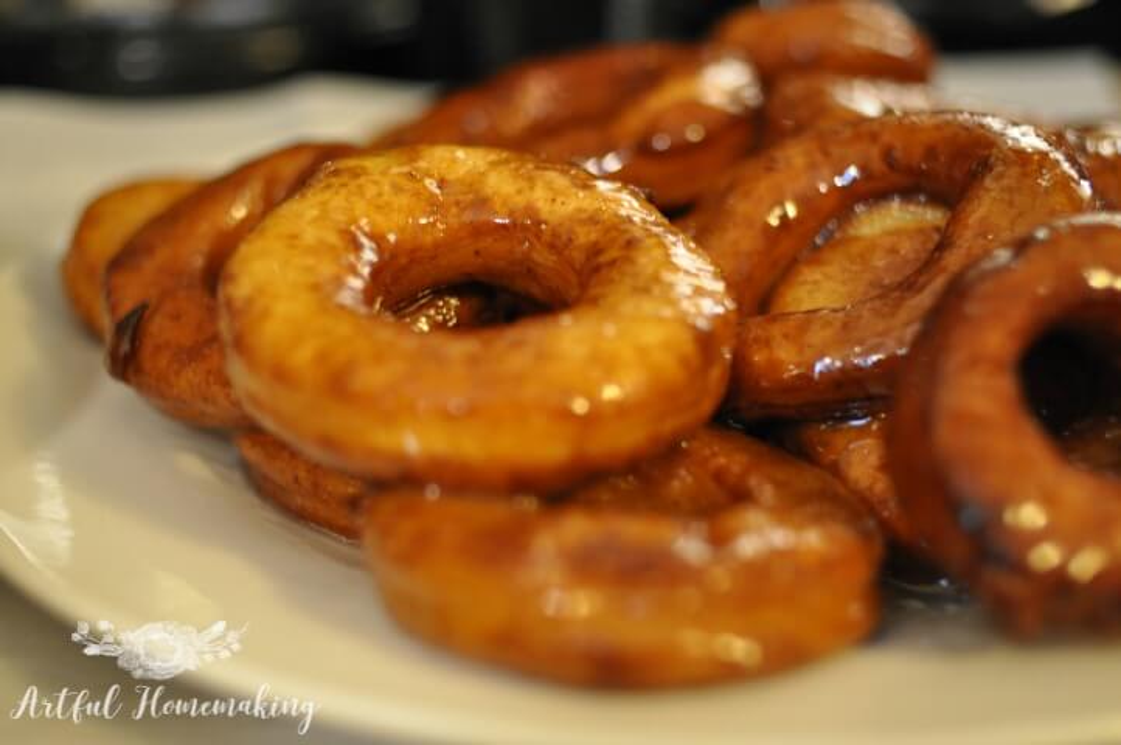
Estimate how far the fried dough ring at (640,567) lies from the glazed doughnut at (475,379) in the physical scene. Somewhere around 4.2 cm.
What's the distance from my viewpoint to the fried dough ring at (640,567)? The fried dough ring at (640,567) sits about 28.1 cm away.
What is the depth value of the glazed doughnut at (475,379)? Looks like 29.6 cm.
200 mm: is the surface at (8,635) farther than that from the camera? Yes.
